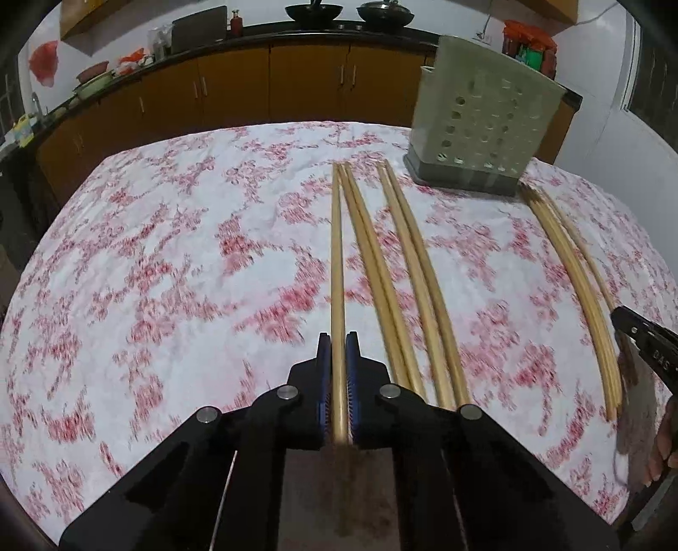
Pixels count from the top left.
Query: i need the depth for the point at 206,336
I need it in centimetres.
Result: Around 13.0 centimetres.
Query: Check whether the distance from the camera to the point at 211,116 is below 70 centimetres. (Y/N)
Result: N.
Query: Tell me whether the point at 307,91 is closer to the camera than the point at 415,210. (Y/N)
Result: N.
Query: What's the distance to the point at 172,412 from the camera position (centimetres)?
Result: Around 10.2 centimetres.
